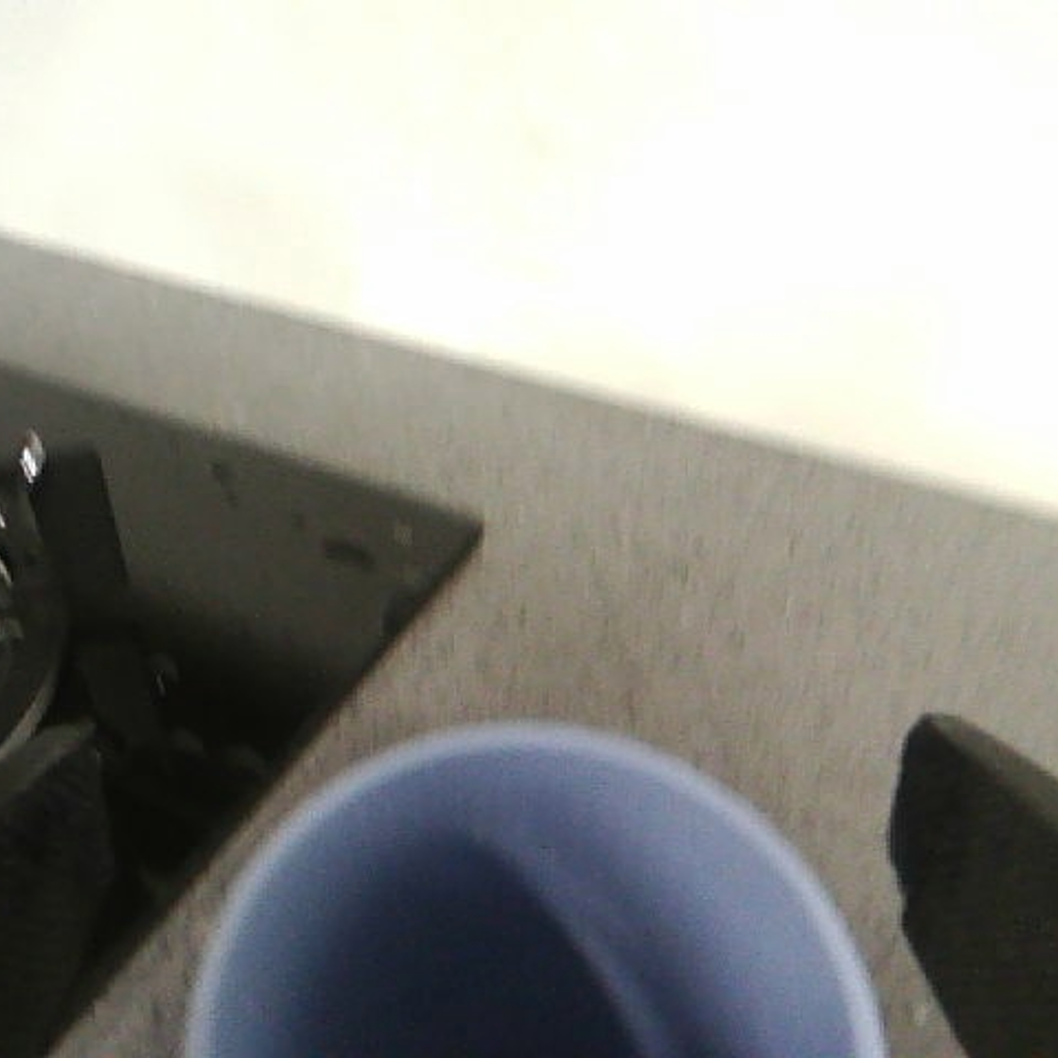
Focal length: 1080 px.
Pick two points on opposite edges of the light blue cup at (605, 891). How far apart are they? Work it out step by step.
Physical size ~ 8.5 cm
Edge pixels: (234, 891), (823, 891)
Size in pixels = 823 - 234 = 589 px
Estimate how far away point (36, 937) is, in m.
0.084
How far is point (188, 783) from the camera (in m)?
0.282
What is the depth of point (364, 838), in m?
0.161
